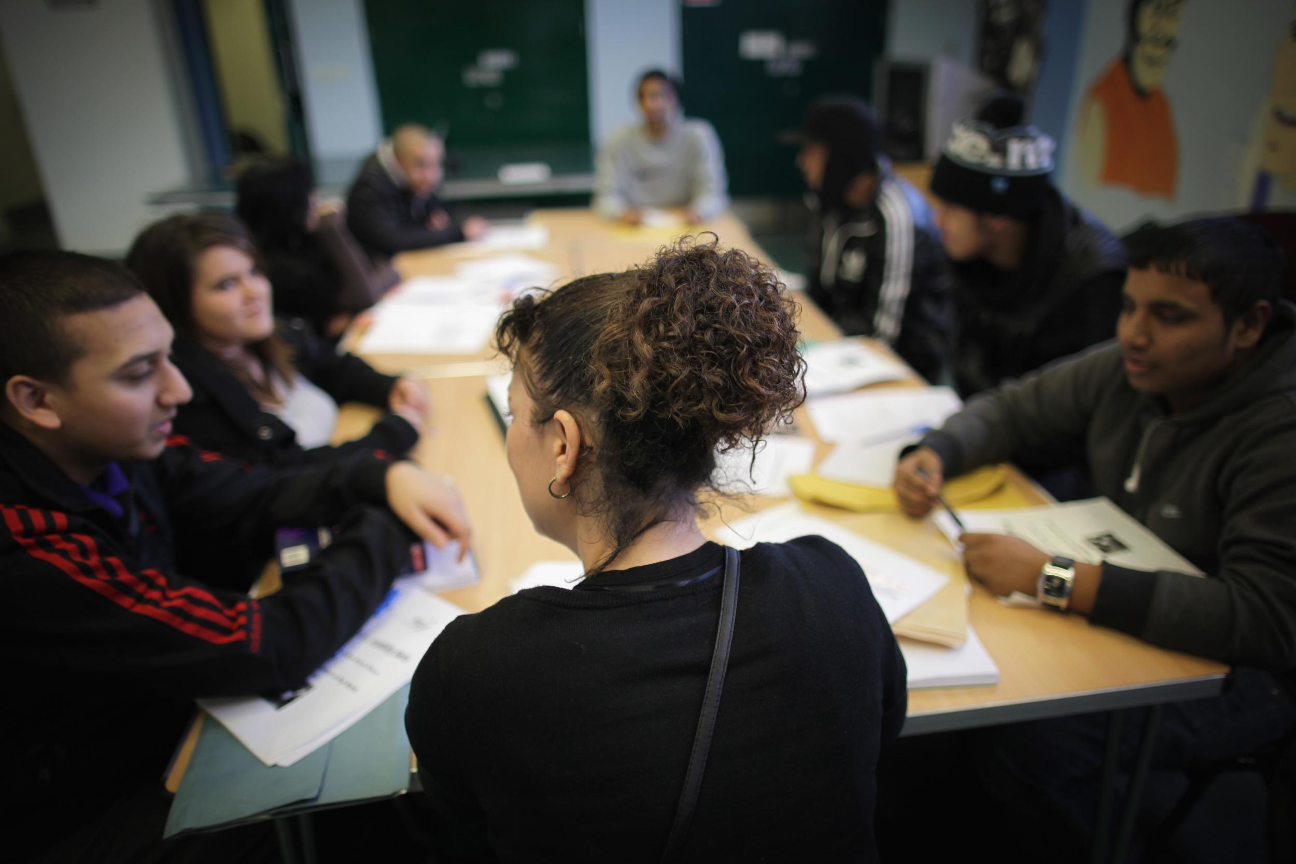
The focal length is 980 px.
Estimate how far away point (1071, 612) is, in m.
1.518
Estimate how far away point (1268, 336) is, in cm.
159.3
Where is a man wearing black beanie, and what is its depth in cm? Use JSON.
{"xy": [1017, 252], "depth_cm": 237.3}
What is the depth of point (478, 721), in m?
1.041
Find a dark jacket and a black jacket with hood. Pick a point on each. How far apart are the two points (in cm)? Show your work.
Dark jacket: pixel (266, 430), depth: about 193.2 cm
Black jacket with hood: pixel (1037, 299), depth: about 232.3 cm
Difference across the image: about 169.7 cm
Depth difference = 232.3 - 193.2 = 39.1 cm
Distance = sqrt(difference across the image^2 + depth difference^2) = sqrt(169.7^2 + 39.1^2) = 174.1 cm
